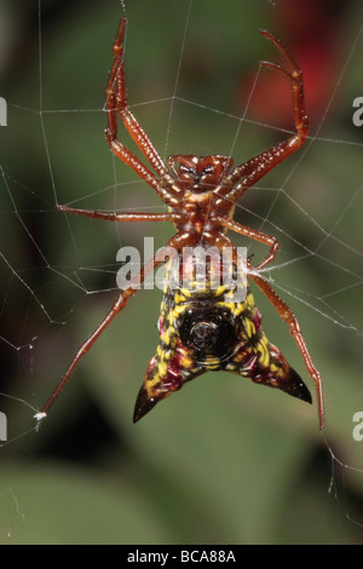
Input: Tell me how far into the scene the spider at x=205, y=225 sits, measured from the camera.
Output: 33 mm.
